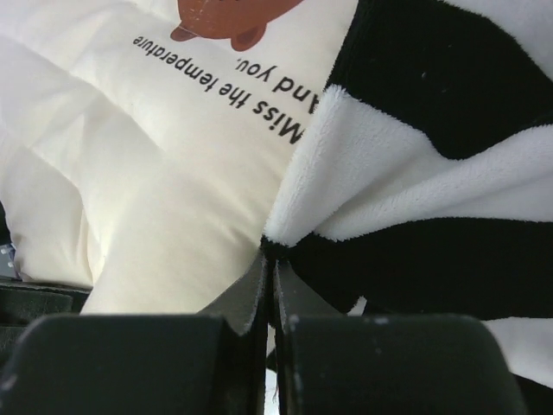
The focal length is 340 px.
(1) Checking: how far is the pillow located at (173, 172) from the point at (217, 157)? A rough figure will do. Answer in a sentence.
Solution: From the pillow located at (173, 172) to the point at (217, 157) it is 3 cm.
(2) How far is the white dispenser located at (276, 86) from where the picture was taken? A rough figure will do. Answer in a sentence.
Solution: I don't see the white dispenser anywhere in the frame.
(3) Say the depth of the point at (280, 38). A rough figure will do. Answer in a sentence.
Solution: Along the camera's viewing axis, the point at (280, 38) is 18 cm out.
(4) Can you see the striped pillowcase? Reply YES or NO.
Solution: YES
